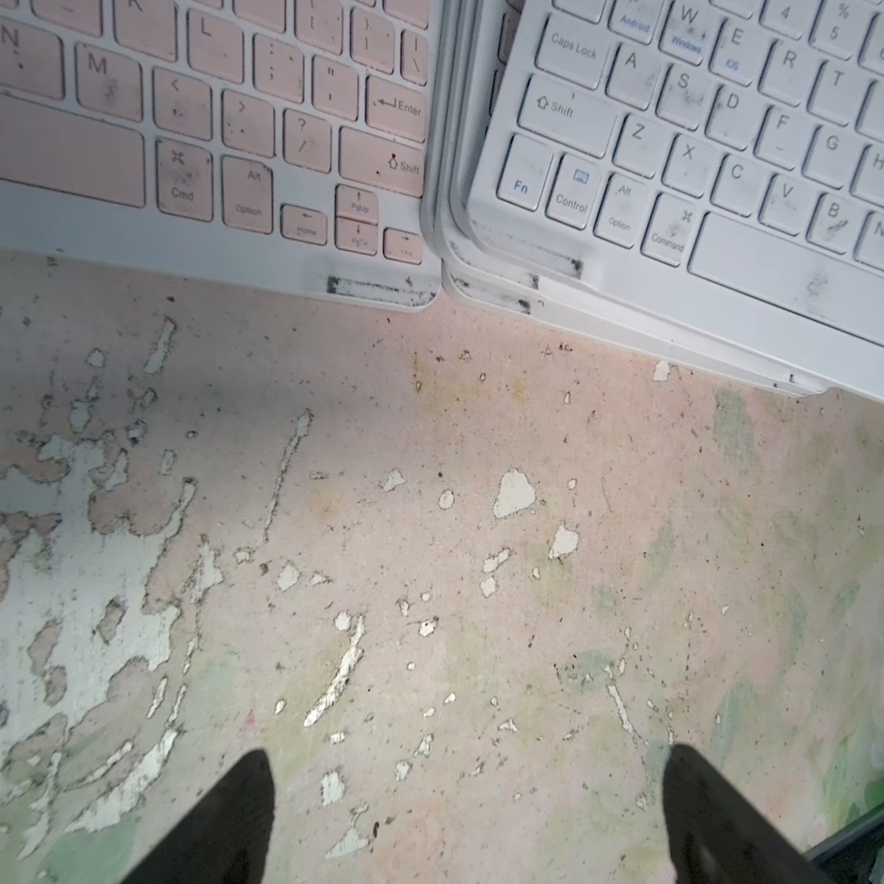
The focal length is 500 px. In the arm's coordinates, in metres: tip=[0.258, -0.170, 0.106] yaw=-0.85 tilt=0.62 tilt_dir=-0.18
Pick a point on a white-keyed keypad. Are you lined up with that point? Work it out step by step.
White-keyed keypad: at (848, 167)
Spot straight below the gripper: (344, 590)
Gap right in the picture ≈ 0.158 m
Gap up in the picture ≈ 0.137 m
Picture right, in the arm's axes = (cos(yaw), sin(yaw)) = (cos(-0.85), sin(-0.85)) = (0.660, -0.751)
Picture up, in the arm's axes = (-sin(yaw), cos(yaw)) = (0.751, 0.660)
Move = gap right × picture right + gap up × picture up = 0.158 × (0.660, -0.751) + 0.137 × (0.751, 0.660) = (0.207, -0.028) m
New position = tip + move = (0.258, -0.170) + (0.207, -0.028) = (0.465, -0.198) m
Length of the move = √(0.207² + (-0.028)²) = 0.209 m
Lined up (within 0.02 m)? 0.209 ≥ 0.02, so no
